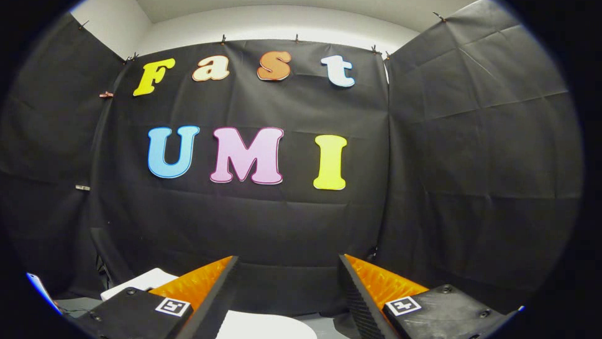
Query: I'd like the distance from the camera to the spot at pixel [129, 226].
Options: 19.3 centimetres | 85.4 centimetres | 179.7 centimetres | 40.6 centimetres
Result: 85.4 centimetres
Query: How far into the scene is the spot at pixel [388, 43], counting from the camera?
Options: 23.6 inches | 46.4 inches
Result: 46.4 inches
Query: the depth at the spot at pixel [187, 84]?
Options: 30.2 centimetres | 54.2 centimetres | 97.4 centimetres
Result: 97.4 centimetres
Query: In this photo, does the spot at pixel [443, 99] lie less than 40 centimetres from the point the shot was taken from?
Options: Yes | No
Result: No
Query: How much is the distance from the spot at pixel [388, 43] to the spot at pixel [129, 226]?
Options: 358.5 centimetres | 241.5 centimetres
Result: 241.5 centimetres
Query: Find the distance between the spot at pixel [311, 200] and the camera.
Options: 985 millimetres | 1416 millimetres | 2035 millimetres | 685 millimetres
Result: 985 millimetres
